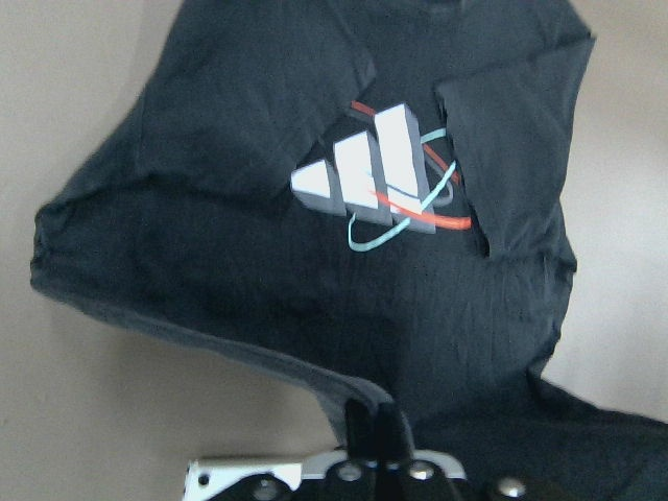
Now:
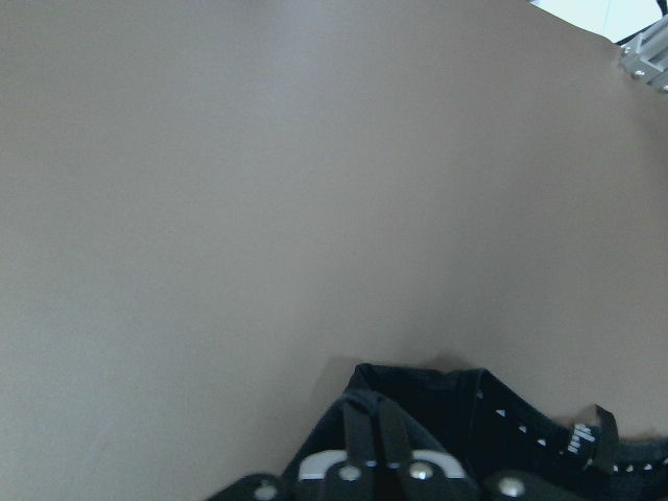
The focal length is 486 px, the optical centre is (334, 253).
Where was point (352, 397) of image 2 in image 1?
on the gripper
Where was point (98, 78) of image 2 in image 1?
out of view
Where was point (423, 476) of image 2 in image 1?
on the gripper
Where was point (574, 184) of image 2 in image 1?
out of view
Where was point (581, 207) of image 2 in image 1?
out of view
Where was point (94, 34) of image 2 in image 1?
out of view
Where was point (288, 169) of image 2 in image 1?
out of view
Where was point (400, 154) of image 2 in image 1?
out of view
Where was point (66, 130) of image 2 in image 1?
out of view
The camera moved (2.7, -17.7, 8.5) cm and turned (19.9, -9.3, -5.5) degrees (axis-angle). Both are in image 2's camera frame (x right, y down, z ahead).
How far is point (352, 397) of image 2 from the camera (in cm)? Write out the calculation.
Same point in image 1: it moves with the camera, so can't triangulate
Depth by eye ~ 16.4 cm
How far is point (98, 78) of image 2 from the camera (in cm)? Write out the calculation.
Same point in image 1: out of view, so can't triangulate
Depth by eye ~ 42.8 cm
